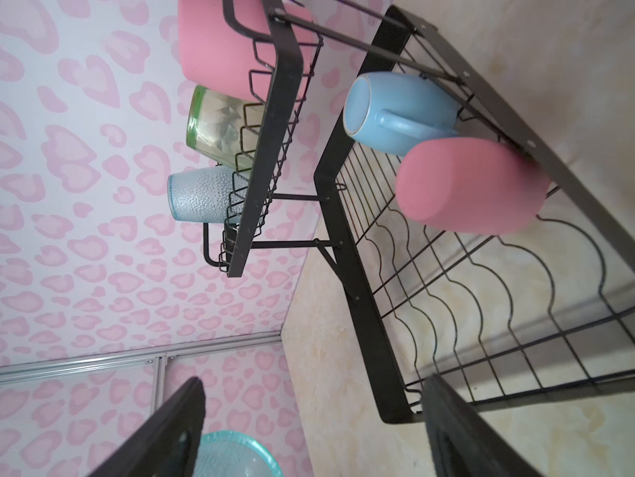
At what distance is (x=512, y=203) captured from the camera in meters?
0.214

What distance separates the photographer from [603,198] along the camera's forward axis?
215mm

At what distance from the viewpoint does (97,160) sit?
477 millimetres

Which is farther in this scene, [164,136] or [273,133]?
[164,136]

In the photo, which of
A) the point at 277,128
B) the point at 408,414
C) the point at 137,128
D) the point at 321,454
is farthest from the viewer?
the point at 321,454

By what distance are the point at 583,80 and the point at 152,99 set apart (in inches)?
21.90

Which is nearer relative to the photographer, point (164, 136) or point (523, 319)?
point (523, 319)

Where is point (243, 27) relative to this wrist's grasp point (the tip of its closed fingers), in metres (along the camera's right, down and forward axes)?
(-0.043, -0.169, 0.064)

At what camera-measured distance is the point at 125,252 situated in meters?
0.608

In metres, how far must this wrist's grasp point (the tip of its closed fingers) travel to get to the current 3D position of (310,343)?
0.659

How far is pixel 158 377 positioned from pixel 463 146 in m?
0.951

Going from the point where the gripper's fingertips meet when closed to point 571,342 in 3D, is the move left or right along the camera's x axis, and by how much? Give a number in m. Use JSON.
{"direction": "right", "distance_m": 0.203}

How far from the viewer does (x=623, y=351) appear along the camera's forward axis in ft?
0.631

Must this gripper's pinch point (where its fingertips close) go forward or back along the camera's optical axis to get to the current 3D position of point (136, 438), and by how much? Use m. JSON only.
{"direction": "back", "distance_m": 0.029}

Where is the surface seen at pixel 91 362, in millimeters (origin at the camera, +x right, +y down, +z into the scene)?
(-668, 342, 762)

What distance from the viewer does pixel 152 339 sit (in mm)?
819

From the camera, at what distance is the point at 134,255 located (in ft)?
2.039

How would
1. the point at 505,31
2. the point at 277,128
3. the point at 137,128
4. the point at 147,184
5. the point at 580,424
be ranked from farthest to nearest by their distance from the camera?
the point at 147,184 > the point at 137,128 > the point at 505,31 > the point at 580,424 > the point at 277,128

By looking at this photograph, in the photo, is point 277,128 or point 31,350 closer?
point 277,128

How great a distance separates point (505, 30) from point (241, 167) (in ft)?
1.002

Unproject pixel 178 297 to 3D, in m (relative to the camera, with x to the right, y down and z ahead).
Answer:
(-0.398, 0.157, 0.745)

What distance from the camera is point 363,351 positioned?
381 mm

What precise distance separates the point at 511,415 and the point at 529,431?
0.65 inches

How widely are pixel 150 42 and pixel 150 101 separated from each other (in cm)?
8.3

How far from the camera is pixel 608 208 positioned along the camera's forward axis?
8.37 inches

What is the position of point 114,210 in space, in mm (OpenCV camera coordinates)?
(-424, -54, 542)

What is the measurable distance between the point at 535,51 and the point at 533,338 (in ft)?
0.809
